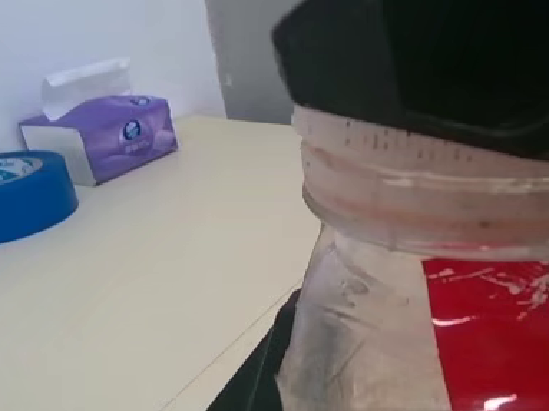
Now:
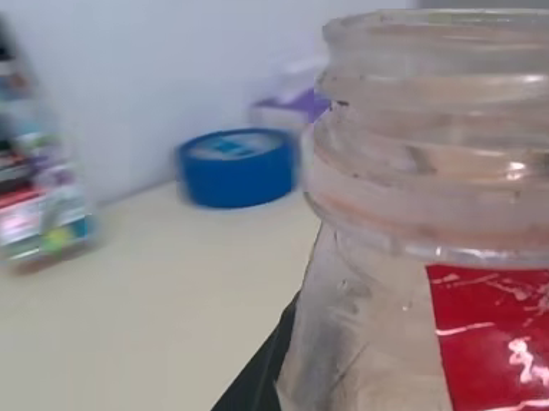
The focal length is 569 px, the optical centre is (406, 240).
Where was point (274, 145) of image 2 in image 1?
[37, 167]
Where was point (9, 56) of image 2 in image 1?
out of view
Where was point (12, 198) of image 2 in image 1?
out of view
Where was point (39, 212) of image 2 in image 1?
out of view
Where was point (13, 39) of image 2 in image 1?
out of view
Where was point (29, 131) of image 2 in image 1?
out of view
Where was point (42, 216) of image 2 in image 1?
out of view
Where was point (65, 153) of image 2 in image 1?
out of view
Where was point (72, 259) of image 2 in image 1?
out of view
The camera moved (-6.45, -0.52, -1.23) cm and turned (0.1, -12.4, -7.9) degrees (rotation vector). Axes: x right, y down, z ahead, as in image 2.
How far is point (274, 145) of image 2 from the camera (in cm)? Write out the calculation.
Match in image 1: (37, 167)
Lens distortion: too large to triangulate
Depth by eye ≈ 55.7 cm
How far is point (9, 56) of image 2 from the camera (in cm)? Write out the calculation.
Match in image 1: out of view, so can't triangulate
Depth by eye ≈ 44.1 cm
